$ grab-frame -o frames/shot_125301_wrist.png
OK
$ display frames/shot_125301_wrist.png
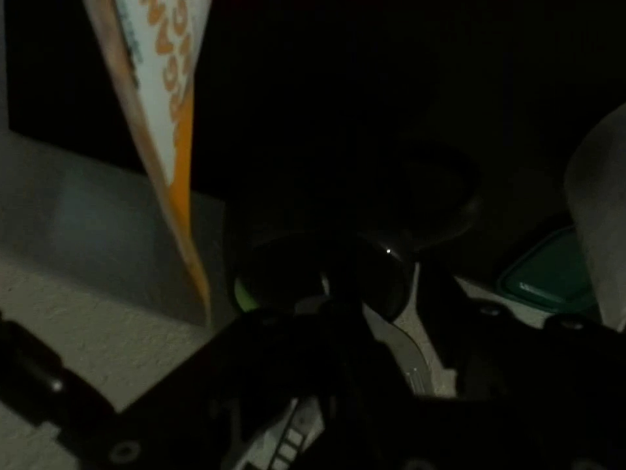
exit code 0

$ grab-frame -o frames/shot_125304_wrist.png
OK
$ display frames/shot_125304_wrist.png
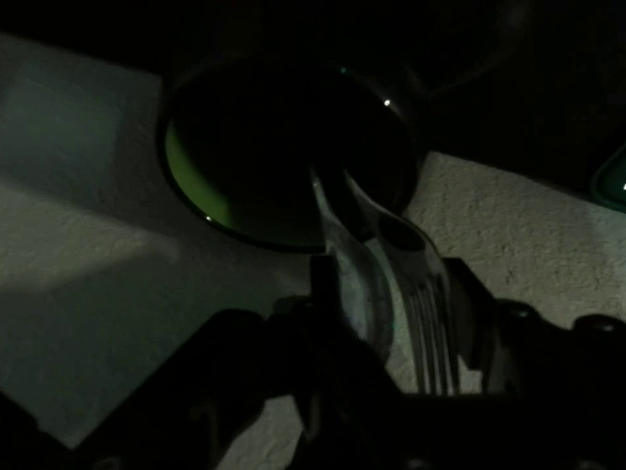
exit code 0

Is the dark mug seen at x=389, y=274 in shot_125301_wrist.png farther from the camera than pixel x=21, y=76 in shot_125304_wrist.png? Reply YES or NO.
NO

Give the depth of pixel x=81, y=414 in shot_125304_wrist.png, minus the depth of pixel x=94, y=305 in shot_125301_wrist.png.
-89 millimetres

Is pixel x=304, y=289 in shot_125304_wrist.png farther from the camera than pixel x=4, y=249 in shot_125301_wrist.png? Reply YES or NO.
NO

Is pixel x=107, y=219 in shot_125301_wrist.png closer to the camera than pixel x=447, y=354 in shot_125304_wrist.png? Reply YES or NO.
NO

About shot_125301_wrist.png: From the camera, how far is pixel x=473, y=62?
256 millimetres

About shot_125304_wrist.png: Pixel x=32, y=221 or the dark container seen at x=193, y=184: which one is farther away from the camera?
pixel x=32, y=221

